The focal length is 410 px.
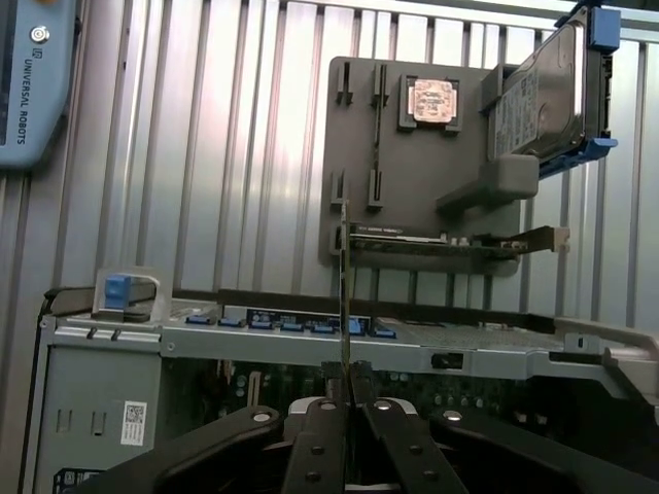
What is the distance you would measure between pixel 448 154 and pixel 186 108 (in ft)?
0.897

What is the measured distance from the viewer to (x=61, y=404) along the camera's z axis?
23.7 centimetres

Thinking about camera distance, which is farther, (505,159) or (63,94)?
(63,94)

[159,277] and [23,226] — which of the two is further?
[23,226]

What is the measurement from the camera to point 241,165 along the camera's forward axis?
0.414m

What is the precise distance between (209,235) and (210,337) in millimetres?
188

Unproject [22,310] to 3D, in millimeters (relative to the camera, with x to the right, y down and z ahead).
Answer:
(-299, 57, 392)

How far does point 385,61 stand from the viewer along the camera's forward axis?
421mm

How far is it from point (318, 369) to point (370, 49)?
33.5cm

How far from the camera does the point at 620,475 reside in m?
0.076

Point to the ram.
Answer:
(345,289)

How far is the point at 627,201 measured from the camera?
43.6 centimetres

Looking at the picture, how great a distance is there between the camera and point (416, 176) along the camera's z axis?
0.414 meters

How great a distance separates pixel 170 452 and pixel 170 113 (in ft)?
1.312

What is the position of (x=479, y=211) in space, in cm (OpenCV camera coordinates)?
(15.5, -4.2, 41.6)

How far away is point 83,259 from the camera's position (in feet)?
1.316

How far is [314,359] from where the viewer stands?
0.242m

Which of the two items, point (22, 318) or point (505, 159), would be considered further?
point (22, 318)
